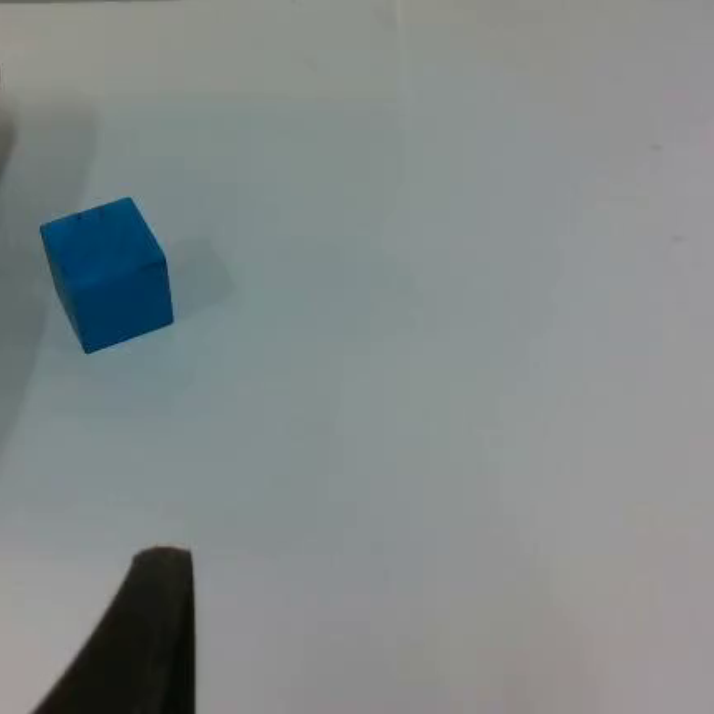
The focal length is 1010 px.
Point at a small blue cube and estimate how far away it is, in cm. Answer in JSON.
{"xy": [105, 256], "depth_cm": 48.3}
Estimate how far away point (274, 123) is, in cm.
62.4
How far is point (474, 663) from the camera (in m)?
0.395
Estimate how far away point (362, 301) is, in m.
0.523
